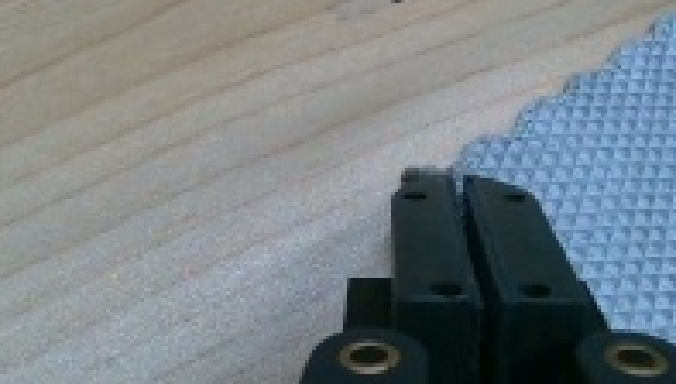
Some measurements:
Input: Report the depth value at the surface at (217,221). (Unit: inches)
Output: 4.6 inches
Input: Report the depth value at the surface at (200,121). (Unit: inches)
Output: 4.9 inches
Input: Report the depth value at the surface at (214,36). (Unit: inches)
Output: 5.3 inches
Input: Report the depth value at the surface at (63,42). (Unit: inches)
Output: 5.2 inches
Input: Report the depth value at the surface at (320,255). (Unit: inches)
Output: 4.5 inches
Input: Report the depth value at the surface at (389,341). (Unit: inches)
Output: 2.9 inches
